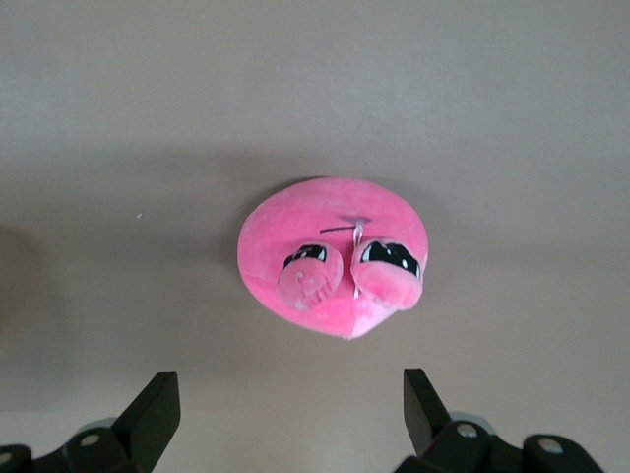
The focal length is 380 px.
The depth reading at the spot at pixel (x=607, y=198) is 44.5 centimetres.
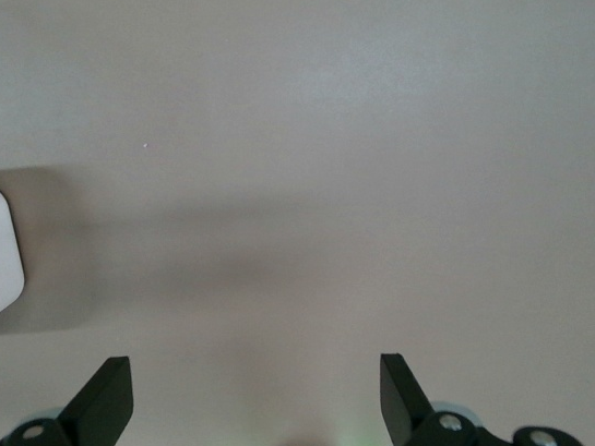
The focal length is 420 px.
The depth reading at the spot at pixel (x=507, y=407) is 69.4 centimetres.
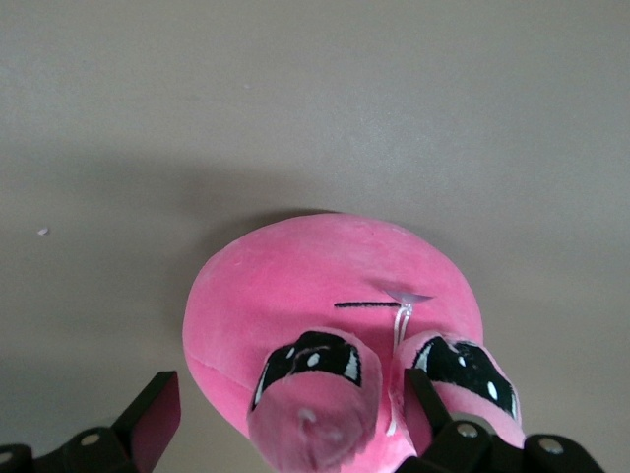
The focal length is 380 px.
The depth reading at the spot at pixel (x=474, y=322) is 20.2 centimetres.
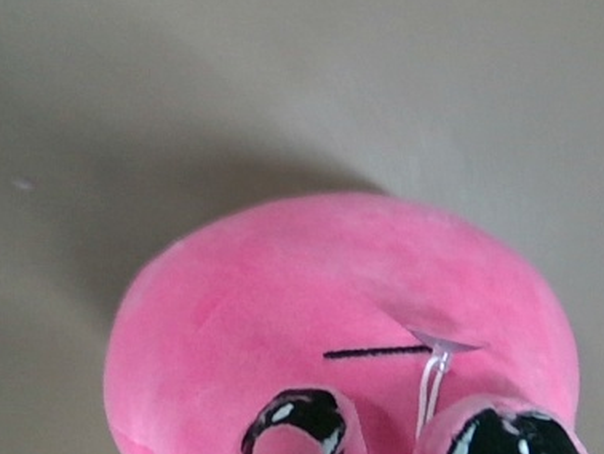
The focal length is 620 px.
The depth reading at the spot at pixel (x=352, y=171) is 38.2 centimetres.
